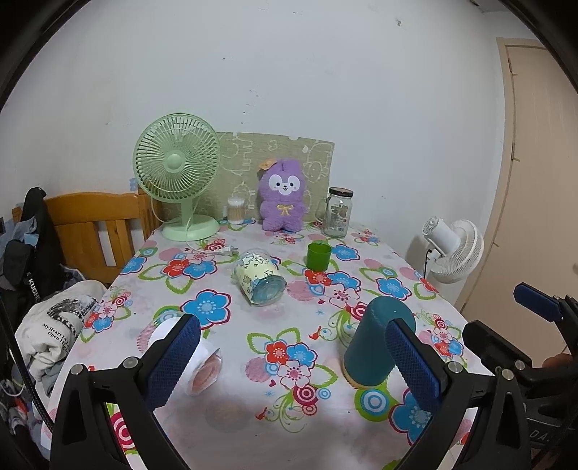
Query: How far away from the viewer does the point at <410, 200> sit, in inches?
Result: Roughly 32.5 inches from the viewpoint.
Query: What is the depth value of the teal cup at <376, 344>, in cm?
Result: It's 19.9 centimetres away.
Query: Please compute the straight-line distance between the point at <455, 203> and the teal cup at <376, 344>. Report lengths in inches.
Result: About 41.9 inches.
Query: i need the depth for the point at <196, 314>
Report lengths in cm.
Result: Depth: 32.0 centimetres.
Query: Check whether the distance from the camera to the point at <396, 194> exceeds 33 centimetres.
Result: Yep
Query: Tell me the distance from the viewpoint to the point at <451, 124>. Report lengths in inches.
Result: 27.0 inches from the camera.
